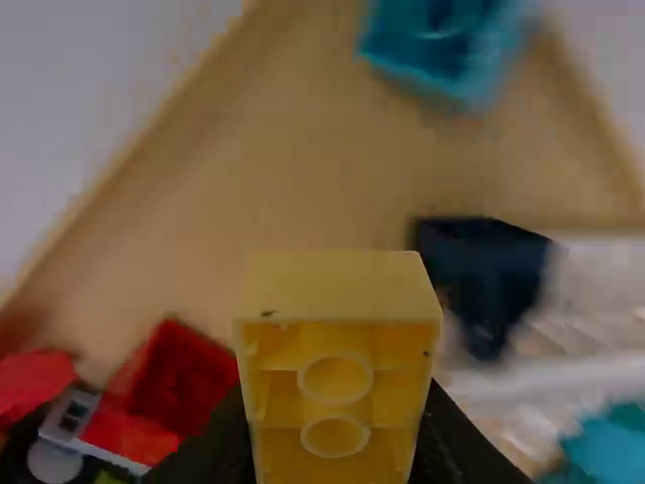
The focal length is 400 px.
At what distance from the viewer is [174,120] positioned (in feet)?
0.368

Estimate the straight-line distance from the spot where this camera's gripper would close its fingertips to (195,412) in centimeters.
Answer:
5.6

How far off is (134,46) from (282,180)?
0.177 feet

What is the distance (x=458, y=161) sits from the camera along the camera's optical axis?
13.7cm

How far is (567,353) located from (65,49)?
20.8 centimetres

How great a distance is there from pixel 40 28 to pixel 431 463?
133 millimetres

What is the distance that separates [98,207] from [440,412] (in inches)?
4.27

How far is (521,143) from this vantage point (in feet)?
0.459

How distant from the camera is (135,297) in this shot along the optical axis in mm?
130

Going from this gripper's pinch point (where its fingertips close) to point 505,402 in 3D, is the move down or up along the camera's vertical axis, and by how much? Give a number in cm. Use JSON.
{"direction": "down", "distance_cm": 3.6}

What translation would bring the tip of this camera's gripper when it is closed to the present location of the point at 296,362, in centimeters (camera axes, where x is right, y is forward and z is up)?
(-0.6, -3.2, 1.6)

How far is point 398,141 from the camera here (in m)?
0.130

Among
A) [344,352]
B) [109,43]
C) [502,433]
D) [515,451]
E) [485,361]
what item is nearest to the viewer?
[344,352]

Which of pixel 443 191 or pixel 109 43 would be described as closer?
pixel 109 43

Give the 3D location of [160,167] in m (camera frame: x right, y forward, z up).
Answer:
(-0.051, 0.116, 0.023)

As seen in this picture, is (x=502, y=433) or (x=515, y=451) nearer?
(x=502, y=433)

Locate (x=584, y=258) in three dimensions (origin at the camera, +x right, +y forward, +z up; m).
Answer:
(0.098, 0.152, -0.005)

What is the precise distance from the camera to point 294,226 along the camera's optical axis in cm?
13.3

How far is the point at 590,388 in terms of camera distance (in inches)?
7.07

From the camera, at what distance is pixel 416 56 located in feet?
0.360

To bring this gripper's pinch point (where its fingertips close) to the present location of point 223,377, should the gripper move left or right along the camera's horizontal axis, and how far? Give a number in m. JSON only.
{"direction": "left", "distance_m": 0.038}

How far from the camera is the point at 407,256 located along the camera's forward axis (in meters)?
0.077

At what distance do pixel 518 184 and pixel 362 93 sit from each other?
0.227 feet

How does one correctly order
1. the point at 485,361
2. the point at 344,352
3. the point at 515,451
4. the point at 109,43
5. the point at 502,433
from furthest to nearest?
the point at 515,451 > the point at 502,433 > the point at 485,361 > the point at 109,43 > the point at 344,352

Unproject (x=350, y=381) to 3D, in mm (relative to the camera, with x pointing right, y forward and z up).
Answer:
(3, 67, -23)

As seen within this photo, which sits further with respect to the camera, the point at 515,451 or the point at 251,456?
the point at 515,451

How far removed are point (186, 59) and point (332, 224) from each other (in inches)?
2.59
